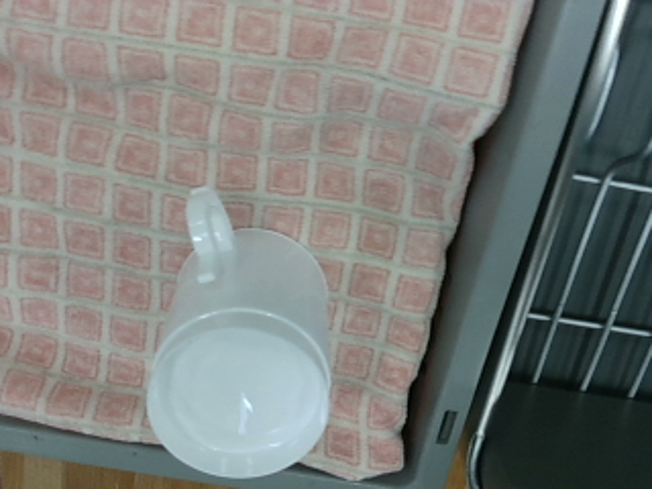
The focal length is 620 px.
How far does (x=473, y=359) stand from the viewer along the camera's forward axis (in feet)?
0.931

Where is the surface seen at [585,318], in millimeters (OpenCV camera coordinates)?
(147, 45, 369)

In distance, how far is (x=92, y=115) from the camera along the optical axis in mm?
277

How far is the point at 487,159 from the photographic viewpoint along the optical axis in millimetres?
268

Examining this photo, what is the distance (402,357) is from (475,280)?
5.9 cm

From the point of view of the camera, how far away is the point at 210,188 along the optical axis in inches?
10.83

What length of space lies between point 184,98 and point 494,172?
0.134 meters

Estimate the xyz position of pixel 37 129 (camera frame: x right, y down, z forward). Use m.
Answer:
(-0.131, -0.050, 0.276)

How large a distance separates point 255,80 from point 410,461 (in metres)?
0.201

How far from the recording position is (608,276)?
361mm

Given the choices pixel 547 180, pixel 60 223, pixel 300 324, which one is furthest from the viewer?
pixel 60 223

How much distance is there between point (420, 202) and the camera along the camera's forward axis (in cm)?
27.9

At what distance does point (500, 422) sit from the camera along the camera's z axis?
315 millimetres

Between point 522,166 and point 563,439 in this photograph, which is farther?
point 563,439

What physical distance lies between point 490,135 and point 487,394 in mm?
119

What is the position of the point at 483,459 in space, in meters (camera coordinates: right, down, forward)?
(0.071, 0.104, 0.301)

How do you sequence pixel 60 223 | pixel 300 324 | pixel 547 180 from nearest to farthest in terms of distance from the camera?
1. pixel 300 324
2. pixel 547 180
3. pixel 60 223

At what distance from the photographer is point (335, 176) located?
281 millimetres

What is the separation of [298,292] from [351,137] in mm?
73

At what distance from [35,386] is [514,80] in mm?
259

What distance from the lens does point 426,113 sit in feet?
0.855

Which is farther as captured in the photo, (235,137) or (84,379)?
(84,379)

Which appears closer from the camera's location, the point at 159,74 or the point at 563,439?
the point at 159,74
